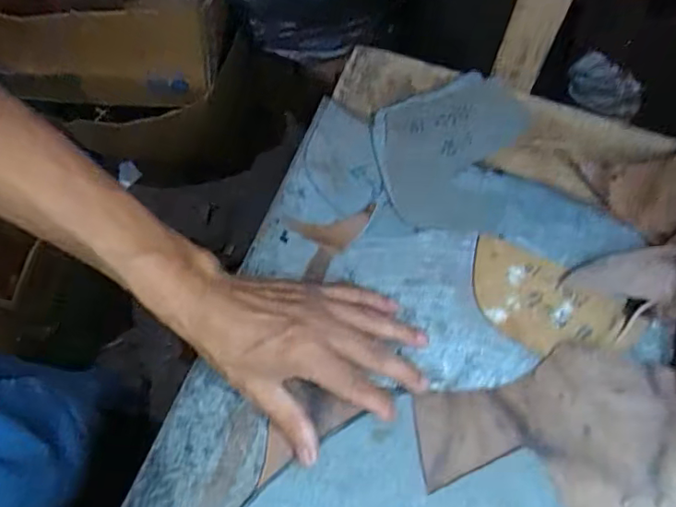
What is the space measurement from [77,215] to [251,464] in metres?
0.193

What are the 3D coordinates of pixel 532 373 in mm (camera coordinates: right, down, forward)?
(137, 85, 397)

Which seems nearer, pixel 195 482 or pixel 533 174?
pixel 195 482

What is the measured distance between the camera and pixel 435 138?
0.456 meters

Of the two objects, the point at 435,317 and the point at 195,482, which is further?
the point at 435,317

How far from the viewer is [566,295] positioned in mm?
421

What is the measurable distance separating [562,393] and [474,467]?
81 mm

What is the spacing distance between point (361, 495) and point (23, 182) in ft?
0.915

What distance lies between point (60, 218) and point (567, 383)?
346 millimetres

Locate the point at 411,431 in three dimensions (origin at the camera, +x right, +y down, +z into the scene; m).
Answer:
(0.050, 0.120, 0.379)

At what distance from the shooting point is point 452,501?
0.362 m

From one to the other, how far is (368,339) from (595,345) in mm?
166

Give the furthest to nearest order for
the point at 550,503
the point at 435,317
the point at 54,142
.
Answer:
the point at 435,317 → the point at 550,503 → the point at 54,142

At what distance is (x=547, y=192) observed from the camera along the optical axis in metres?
0.451

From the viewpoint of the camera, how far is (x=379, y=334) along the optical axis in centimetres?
38.9

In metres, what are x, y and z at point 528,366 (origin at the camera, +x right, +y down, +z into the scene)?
(0.136, 0.080, 0.399)

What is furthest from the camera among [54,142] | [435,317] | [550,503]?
[435,317]

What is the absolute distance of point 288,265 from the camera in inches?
16.71

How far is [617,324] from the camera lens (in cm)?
40.6

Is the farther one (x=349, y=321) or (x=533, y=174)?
(x=533, y=174)

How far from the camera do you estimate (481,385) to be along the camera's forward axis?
1.298 feet

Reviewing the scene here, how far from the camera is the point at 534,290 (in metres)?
0.422

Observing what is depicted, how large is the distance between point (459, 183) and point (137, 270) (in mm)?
253
